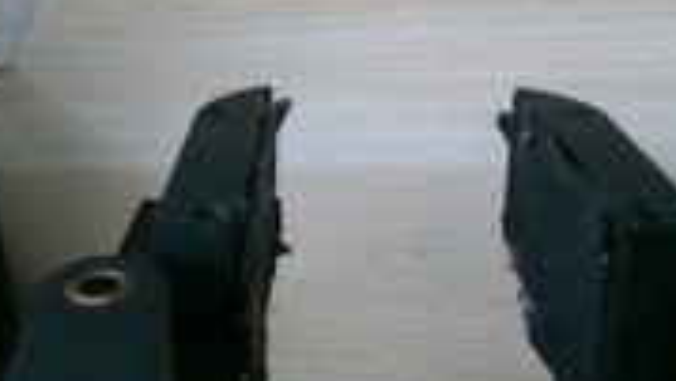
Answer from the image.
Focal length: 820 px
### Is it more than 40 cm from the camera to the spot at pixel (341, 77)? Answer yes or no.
no

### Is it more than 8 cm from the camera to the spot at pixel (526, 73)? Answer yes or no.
yes

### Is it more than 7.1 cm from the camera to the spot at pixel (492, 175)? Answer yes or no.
yes

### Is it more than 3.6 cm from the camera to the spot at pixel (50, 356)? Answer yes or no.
yes

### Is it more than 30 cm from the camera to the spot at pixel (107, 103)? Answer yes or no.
no

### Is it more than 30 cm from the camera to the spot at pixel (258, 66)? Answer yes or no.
no

